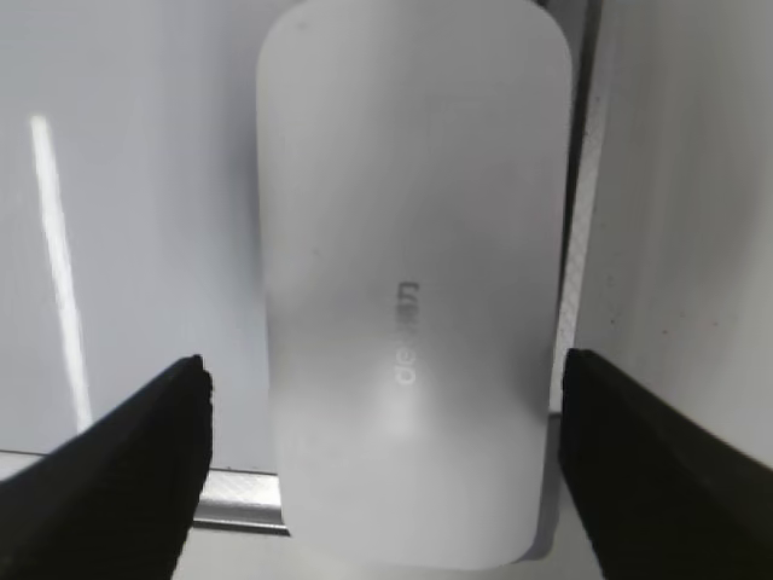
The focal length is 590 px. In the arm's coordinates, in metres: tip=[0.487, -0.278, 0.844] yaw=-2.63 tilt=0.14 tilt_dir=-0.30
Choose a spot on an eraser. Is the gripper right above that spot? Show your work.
Eraser: at (411, 278)
Going straight down, the gripper lands at: (387, 366)
Offset right in the image ~ 0.005 m
Offset up in the image ~ 0.020 m
Image right, in the arm's axes = (cos(yaw), sin(yaw)) = (cos(-2.63), sin(-2.63)) = (-0.872, -0.490)
Image up, in the arm's axes = (-sin(yaw), cos(yaw)) = (0.490, -0.872)
Move = offset right * image right + offset up * image up = 0.005 * (-0.872, -0.490) + 0.020 * (0.490, -0.872) = (0.005, -0.020) m
Target = tip + move = (0.487, -0.278) + (0.005, -0.020) = (0.492, -0.298) m
Distance to move = sqrt(0.005**2 + (-0.020)**2) = 0.021 m
Lined up (within 0.02 m)? 0.021 >= 0.02, so no
